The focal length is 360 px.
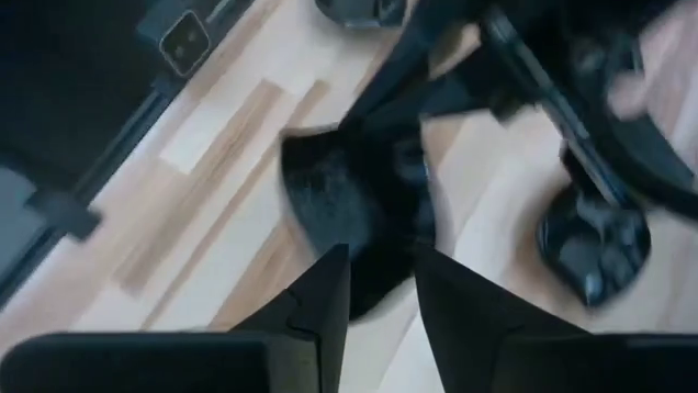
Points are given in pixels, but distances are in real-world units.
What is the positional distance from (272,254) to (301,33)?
0.206 metres

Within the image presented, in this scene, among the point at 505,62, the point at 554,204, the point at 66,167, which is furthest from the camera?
the point at 66,167

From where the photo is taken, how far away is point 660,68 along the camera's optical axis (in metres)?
0.333

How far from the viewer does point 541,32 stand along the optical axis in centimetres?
12.8

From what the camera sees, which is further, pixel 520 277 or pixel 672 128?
pixel 672 128

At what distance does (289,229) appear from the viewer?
11.48 inches

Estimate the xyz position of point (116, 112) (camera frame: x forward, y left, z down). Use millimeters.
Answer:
(312, 204, -74)

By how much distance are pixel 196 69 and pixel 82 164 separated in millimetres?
126

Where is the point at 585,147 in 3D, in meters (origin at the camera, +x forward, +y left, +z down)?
(0.128, -0.086, -0.018)

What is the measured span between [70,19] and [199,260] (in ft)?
0.852

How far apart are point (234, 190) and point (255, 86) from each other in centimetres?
9.8

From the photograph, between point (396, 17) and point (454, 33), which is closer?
point (454, 33)

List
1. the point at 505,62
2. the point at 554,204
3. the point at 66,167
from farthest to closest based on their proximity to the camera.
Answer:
the point at 66,167, the point at 554,204, the point at 505,62

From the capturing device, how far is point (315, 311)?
0.213ft

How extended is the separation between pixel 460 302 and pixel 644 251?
0.278 metres

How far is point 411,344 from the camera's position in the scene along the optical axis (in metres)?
0.272

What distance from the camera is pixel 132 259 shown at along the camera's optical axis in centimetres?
28.4

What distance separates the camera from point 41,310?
27.4 cm

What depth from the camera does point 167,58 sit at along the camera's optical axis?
0.286 metres

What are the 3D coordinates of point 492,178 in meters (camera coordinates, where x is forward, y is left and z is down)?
(0.305, -0.123, -0.015)

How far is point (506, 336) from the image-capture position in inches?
2.24

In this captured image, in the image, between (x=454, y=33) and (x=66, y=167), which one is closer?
(x=454, y=33)

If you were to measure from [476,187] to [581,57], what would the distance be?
0.605 feet
